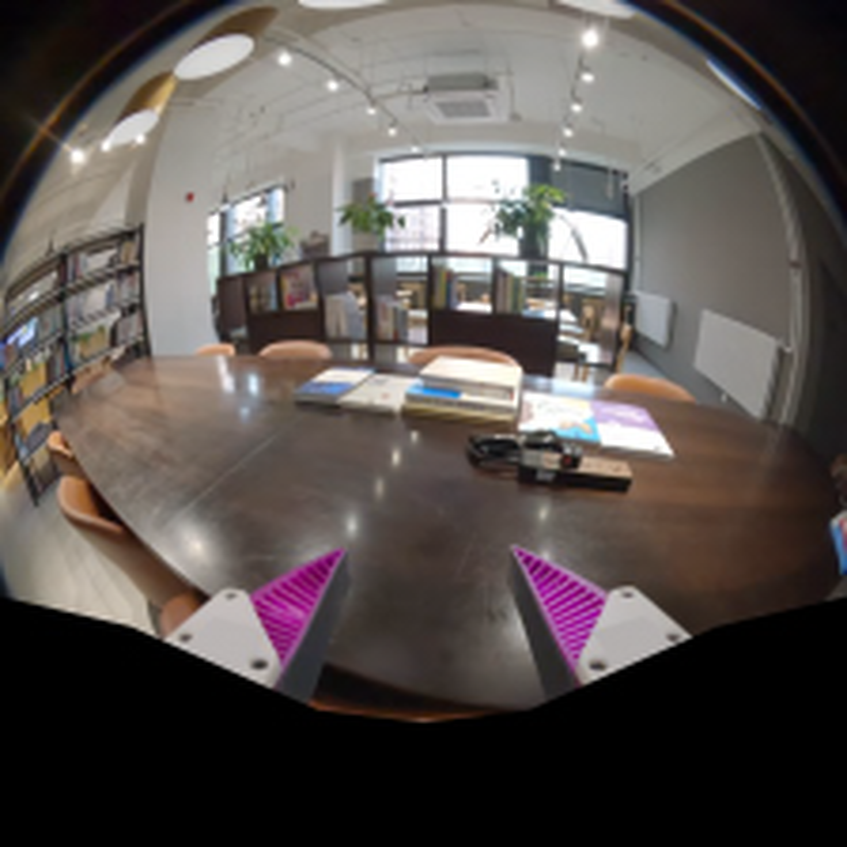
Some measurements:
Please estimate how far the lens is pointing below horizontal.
28°
